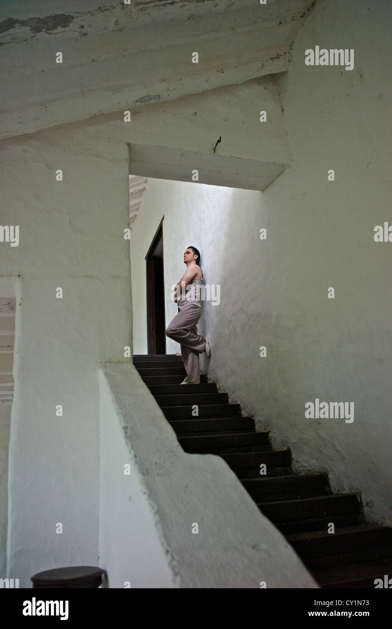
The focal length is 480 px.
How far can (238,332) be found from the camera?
4996mm

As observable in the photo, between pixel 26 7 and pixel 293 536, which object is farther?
pixel 293 536

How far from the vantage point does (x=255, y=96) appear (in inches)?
161

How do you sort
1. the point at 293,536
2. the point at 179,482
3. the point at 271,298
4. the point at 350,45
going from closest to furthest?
the point at 179,482 → the point at 293,536 → the point at 350,45 → the point at 271,298

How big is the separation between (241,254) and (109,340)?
222 centimetres

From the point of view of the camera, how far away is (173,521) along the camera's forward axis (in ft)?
5.87

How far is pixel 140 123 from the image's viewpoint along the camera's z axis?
365 cm

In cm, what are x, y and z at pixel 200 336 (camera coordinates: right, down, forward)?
(5, 26, 548)

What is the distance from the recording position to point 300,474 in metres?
3.49

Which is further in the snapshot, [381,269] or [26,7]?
[381,269]

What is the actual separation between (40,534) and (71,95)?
2.75 metres

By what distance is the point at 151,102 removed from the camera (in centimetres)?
356

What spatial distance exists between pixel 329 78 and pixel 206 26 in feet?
3.33

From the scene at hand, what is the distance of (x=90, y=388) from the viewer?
3074 mm

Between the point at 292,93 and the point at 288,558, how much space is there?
3.61 m

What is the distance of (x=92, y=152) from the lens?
11.4 feet

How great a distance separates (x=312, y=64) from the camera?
3.71 metres

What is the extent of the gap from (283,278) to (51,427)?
2.21m

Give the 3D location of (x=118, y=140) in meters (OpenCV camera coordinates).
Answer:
(-0.58, -1.29, 3.56)

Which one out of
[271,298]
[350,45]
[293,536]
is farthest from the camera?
[271,298]

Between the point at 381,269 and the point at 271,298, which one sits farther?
the point at 271,298

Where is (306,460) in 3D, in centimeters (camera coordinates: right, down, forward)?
(84, 111, 364)

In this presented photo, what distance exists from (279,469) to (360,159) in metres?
2.33
